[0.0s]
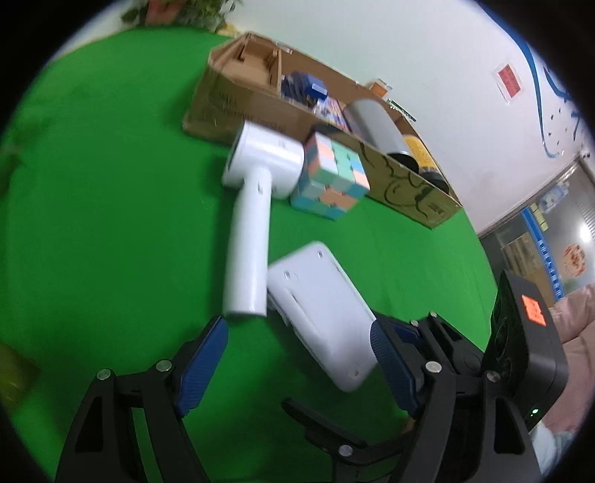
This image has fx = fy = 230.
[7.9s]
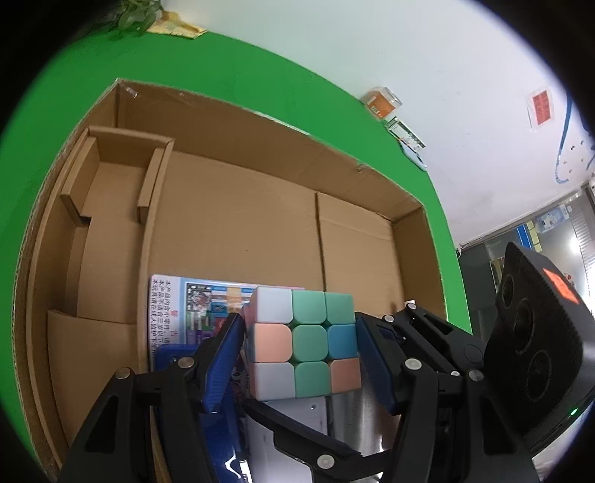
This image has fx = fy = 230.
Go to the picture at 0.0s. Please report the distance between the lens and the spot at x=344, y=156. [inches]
About 7.9 in

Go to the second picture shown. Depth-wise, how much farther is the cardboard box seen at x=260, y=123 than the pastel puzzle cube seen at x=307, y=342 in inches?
About 3.5 in

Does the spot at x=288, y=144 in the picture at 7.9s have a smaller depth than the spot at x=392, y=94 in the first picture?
Yes

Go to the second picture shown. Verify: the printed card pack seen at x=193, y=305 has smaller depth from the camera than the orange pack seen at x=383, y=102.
Yes

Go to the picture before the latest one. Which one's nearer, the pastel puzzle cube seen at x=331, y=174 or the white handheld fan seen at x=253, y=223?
The white handheld fan

